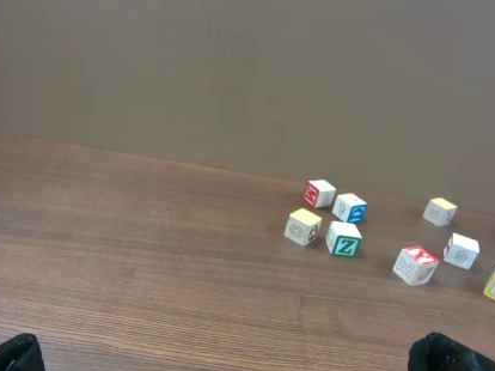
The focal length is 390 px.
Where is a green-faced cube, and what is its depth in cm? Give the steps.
Pixel: (343, 235)
Opposite edges: (326, 237), (361, 241)
Size in the image = √((361 − 326)² + (241 − 237)²) = 35 px
True size ≈ 3.9 cm
Distance = focal length × true size ÷ size in the image = 390 × 3.9 ÷ 35 = 43.5 cm
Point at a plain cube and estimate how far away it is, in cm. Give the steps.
Pixel: (463, 249)
Opposite edges: (456, 264), (466, 237)
Size in the image = √((466 − 456)² + (264 − 237)²) = 29 px
True size ≈ 3.6 cm
Distance = focal length × true size ÷ size in the image = 390 × 3.6 ÷ 29 = 48.4 cm
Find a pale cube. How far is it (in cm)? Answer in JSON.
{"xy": [441, 210], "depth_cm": 56.5}
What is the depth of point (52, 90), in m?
0.577
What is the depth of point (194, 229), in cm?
45.9
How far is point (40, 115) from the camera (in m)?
0.596
